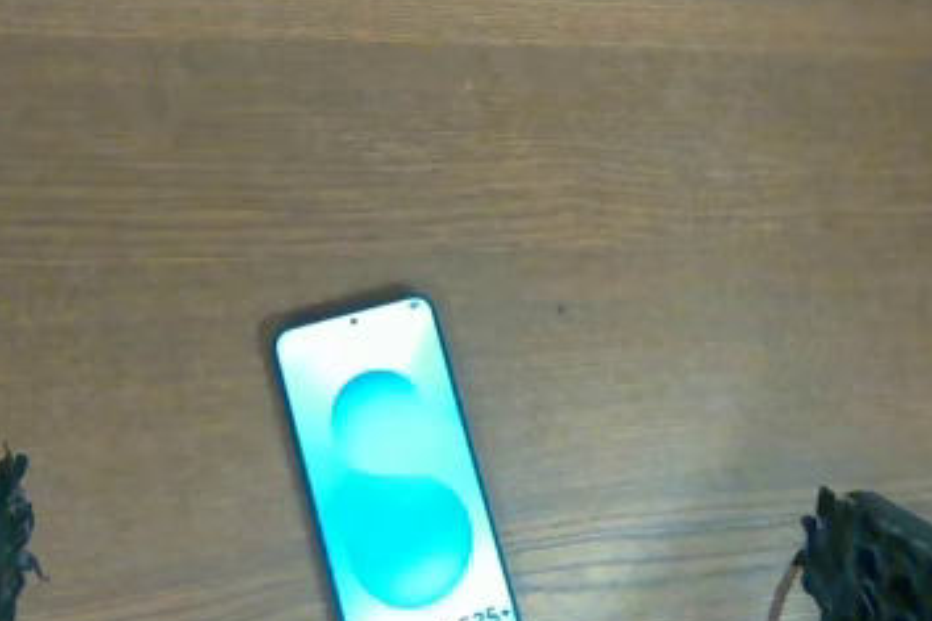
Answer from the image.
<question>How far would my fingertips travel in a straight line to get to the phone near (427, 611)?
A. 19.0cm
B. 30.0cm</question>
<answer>B</answer>
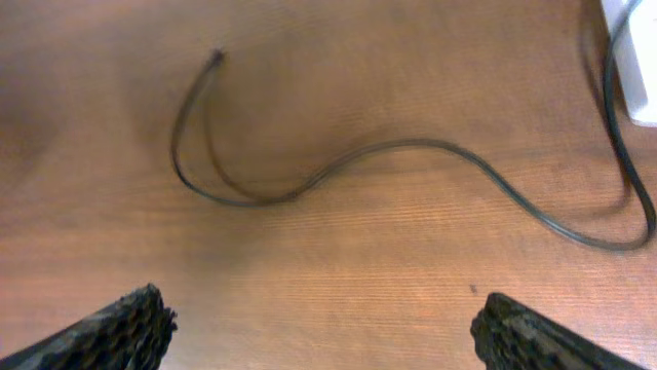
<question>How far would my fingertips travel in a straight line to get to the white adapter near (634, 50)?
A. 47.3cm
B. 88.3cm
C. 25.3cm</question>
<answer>C</answer>
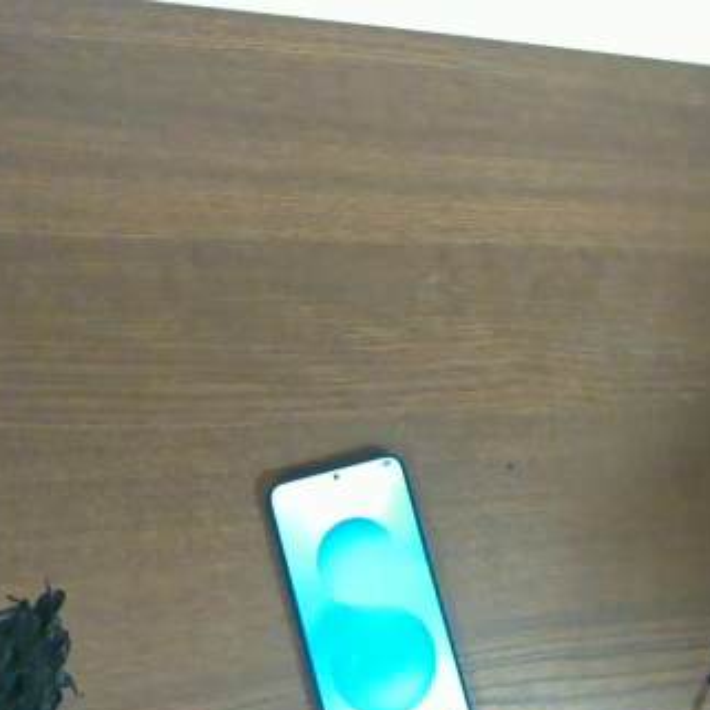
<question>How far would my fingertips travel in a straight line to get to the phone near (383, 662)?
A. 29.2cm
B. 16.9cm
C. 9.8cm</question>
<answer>A</answer>
